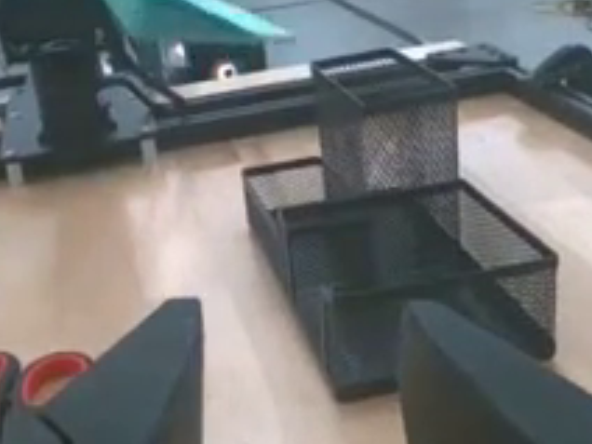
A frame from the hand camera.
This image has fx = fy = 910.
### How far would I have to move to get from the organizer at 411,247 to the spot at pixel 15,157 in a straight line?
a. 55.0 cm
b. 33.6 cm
b.

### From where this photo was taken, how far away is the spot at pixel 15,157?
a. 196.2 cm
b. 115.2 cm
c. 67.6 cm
c.

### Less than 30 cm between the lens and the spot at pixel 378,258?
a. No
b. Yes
a.

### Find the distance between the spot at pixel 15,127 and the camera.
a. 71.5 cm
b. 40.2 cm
a.

